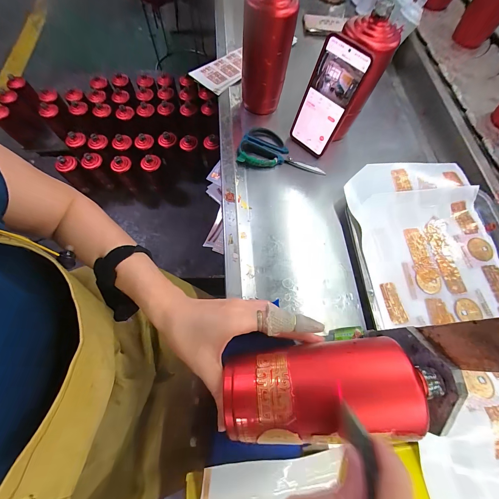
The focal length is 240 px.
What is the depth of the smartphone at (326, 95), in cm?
41.2
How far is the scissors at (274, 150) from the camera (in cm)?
46.3
